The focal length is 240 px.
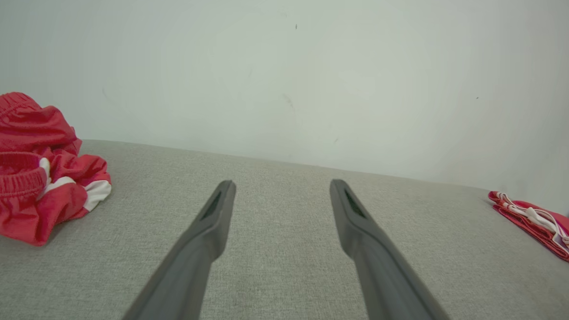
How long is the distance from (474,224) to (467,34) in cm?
51.1

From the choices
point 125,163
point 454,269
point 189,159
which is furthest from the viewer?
point 189,159

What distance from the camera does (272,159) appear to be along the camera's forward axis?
674mm

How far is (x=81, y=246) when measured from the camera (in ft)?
0.647

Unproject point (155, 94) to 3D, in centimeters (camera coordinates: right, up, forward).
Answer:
(-30.5, 15.5, 54.4)

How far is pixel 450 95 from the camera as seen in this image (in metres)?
0.676

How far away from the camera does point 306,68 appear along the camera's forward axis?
1.885 ft

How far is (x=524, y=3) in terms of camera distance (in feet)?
1.919

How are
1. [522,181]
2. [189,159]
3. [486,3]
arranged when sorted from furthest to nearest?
[522,181] > [486,3] > [189,159]

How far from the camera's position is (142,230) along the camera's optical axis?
22.6 cm

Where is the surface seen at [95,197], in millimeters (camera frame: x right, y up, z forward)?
(-195, -39, 236)

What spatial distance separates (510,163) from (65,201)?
1.185 metres

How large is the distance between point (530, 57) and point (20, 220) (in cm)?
109.0

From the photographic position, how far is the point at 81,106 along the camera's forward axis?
20.83 inches

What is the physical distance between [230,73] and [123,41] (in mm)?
236

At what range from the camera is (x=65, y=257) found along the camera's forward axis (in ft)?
0.612

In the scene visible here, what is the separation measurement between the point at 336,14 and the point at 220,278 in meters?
0.569

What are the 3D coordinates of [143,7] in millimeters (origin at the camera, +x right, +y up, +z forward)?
(-292, 315, 461)

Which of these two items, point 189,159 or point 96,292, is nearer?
point 96,292

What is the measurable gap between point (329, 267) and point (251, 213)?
102 millimetres

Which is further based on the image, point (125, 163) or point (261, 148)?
point (261, 148)

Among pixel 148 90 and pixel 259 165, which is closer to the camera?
pixel 259 165

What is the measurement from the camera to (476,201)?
1.581ft
